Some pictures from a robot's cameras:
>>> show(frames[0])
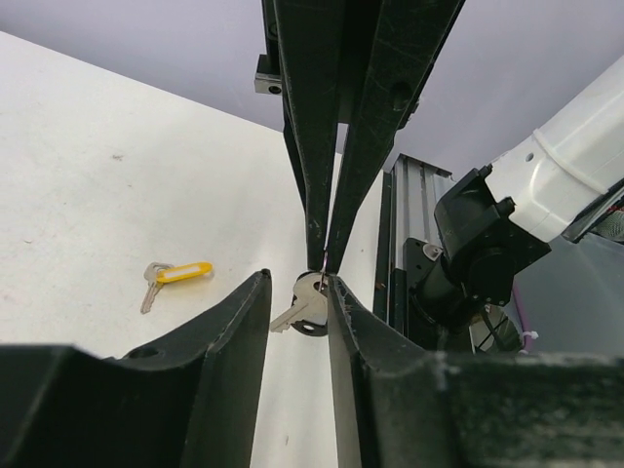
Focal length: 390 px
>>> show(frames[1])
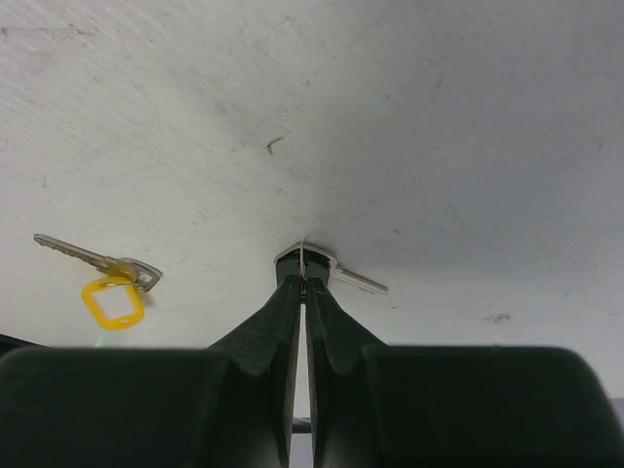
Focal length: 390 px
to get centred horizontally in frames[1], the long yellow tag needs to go right.
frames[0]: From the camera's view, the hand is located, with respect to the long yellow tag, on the right.
